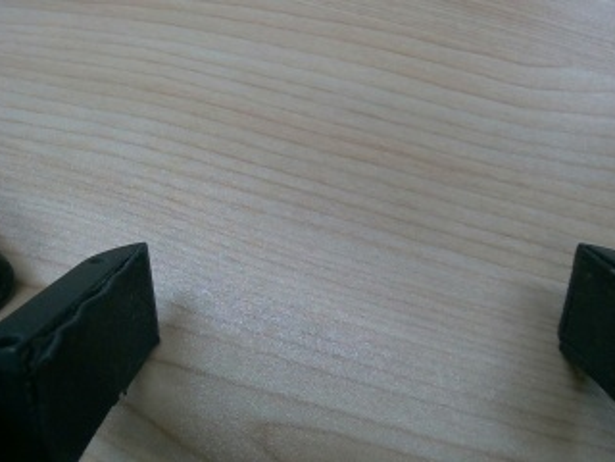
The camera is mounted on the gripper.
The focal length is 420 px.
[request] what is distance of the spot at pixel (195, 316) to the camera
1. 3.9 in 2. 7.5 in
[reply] 1
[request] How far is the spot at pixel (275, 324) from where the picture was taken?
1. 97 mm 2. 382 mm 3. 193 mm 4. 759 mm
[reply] 1
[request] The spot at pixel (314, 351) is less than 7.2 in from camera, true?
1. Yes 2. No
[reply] 1
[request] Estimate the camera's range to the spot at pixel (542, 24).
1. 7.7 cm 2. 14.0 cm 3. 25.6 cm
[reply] 2
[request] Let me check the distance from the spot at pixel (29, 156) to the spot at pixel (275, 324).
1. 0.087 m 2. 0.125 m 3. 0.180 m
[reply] 1
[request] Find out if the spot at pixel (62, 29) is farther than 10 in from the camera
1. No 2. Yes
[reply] 1
